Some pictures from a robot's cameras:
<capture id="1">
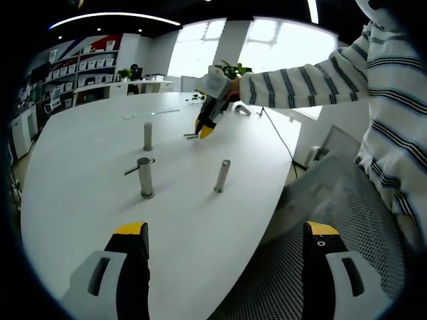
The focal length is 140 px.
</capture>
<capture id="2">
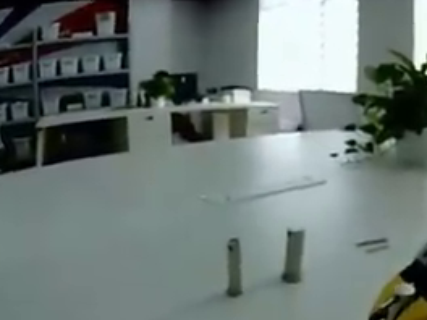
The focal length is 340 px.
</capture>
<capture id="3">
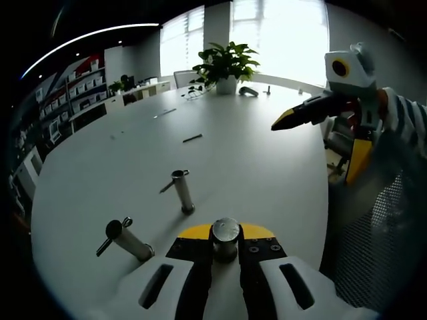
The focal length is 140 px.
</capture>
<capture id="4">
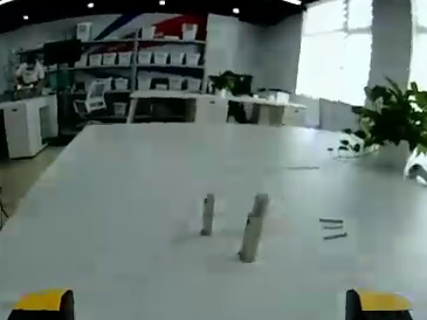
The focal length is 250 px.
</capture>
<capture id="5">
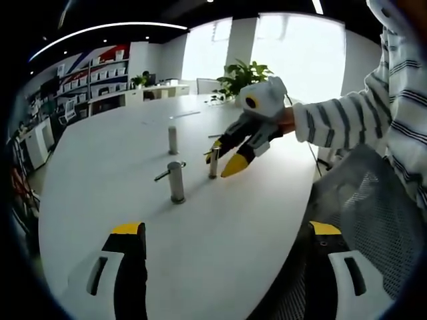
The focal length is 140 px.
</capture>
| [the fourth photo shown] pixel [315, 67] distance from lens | 142 in |
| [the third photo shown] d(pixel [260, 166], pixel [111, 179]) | 11 in |
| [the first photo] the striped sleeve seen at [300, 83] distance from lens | 10 in |
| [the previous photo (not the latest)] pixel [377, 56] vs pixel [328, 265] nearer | Pixel [328, 265] |
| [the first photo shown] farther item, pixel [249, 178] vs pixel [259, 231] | Pixel [249, 178] |
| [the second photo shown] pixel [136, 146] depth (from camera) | 118 in |
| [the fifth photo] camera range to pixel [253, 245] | 6 in |
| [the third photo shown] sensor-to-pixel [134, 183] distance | 8 in |
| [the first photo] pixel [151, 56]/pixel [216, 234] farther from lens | Pixel [151, 56] |
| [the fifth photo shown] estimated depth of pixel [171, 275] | 5 in |
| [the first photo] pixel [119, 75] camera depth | 80 in |
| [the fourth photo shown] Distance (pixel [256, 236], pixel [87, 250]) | 8 in |
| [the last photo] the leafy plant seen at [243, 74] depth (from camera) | 33 in |
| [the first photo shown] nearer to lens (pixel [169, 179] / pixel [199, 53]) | Pixel [169, 179] |
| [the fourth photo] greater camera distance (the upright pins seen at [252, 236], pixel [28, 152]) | Pixel [28, 152] |
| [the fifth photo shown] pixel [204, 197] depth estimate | 9 in |
